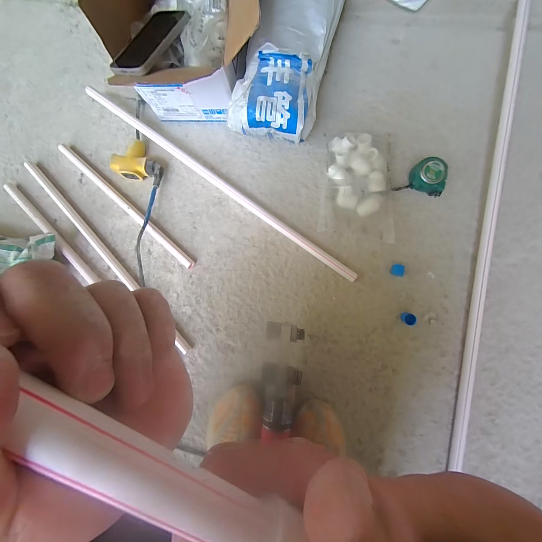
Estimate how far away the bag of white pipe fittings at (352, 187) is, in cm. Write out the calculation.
Edges: (356, 132), (356, 234)
True size ≈ 21.1 cm
Size in the image = 234 − 132 = 102 px
Focal length ≈ 240 px
Depth = focal length × true size ÷ size in the image = 240 × 21.1 ÷ 102 = 49.6 cm
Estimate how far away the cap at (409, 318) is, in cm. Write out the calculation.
Edges: (400, 319), (417, 319)
True size ≈ 3.3 cm
Size in the image = 417 − 400 = 17 px
Depth = focal length × true size ÷ size in the image = 240 × 3.3 ÷ 17 = 46.6 cm
